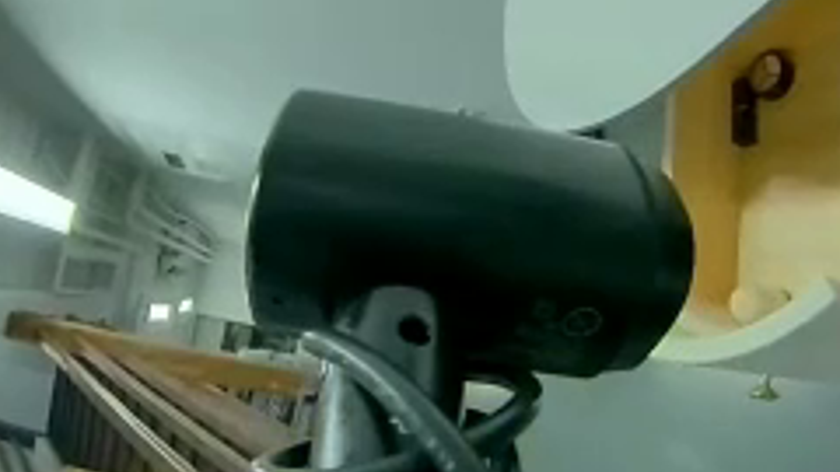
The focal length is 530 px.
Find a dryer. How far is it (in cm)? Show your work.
Position in the image: (460, 232)
Edge pixels: (256, 206), (686, 286)
Size in pixels = √((686 - 256)² + (286 - 206)²) = 437 px
Actual size ≈ 11.1 cm
Depth = focal length × actual size / size in pixels = 530 × 11.1 / 437 = 13.5 cm
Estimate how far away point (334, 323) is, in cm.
12.9
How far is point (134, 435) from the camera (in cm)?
138.4
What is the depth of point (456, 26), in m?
1.324
